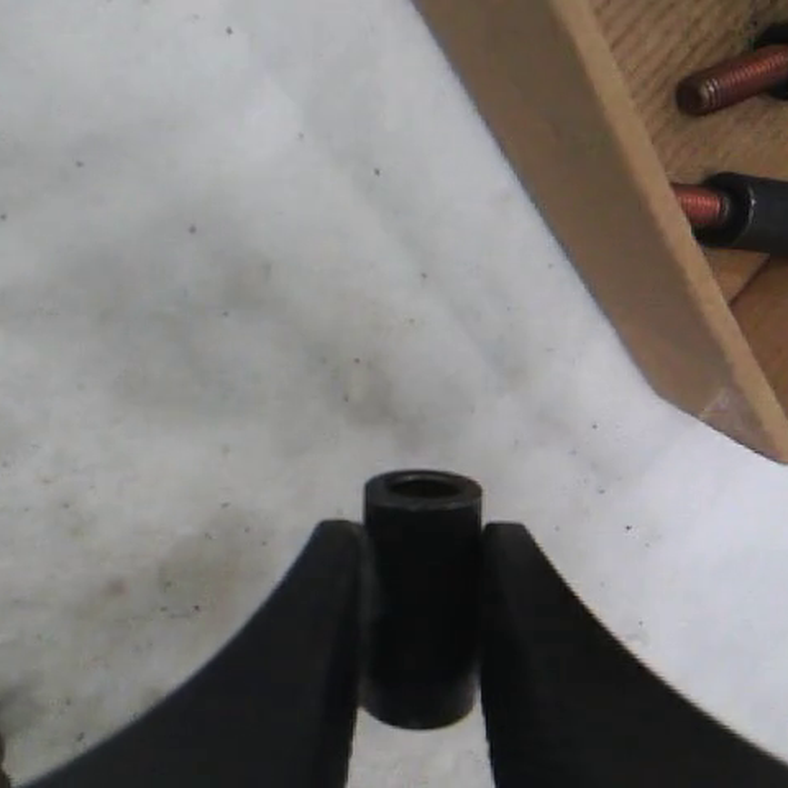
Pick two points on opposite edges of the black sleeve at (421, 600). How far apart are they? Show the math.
Actual size ≈ 3.6 cm
Opposite edges: (421, 729), (423, 470)
Size in the image = √((423 - 421)² + (729 - 470)²) = 259 px
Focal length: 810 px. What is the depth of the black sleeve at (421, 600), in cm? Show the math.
Distance = focal length × actual size / size in the image = 810 × 3.6 / 259 = 11.3 cm
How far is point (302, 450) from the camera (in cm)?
16.2
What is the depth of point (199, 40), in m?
0.129
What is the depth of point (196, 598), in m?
0.158
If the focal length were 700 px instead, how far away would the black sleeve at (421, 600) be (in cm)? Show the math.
Distance = focal length × actual size / size in the image = 700 × 3.6 / 259 = 9.7 cm
